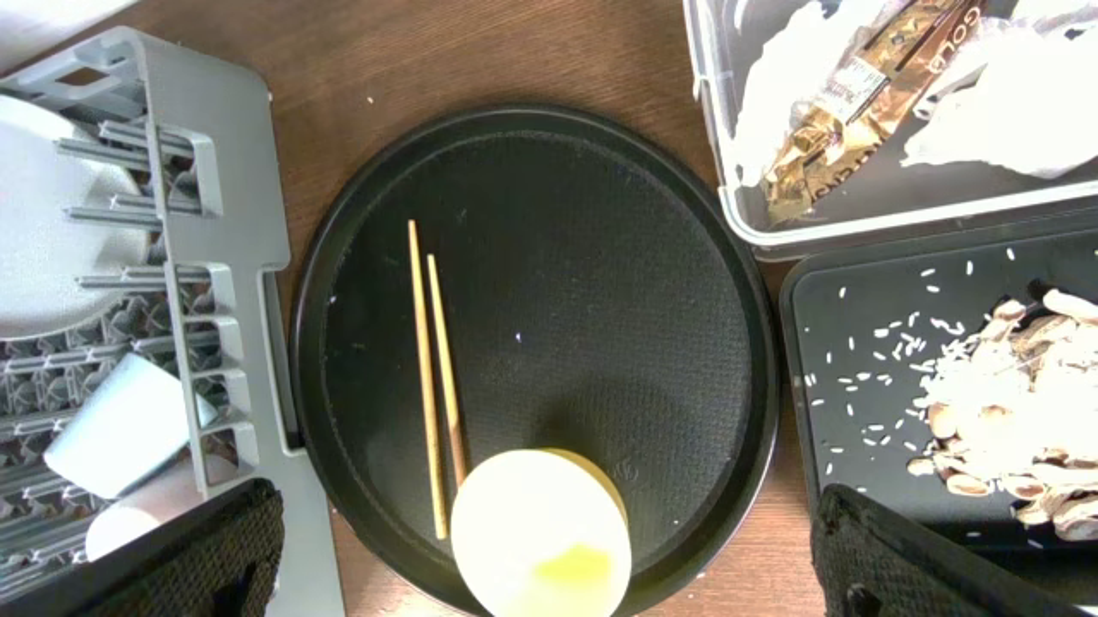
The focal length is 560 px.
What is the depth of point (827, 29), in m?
0.30
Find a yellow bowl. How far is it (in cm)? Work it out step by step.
Pixel: (539, 523)
Endpoints: (452, 533), (627, 533)
Size in the image = 627 - 452 = 175 px
Physical size: about 11.6 cm
Depth = focal length * physical size / size in the image = 560 * 11.6 / 175 = 37.1 cm
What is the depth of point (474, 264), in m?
0.40
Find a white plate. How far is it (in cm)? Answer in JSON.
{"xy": [55, 249], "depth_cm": 44.5}
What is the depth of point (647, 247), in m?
0.36
